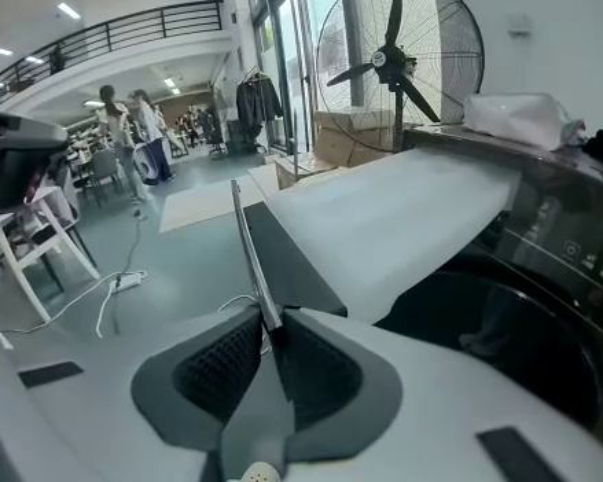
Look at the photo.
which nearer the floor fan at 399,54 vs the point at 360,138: The floor fan at 399,54.
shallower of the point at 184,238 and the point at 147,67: The point at 184,238.
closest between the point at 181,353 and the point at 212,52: The point at 181,353.
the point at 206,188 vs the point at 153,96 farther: The point at 153,96.
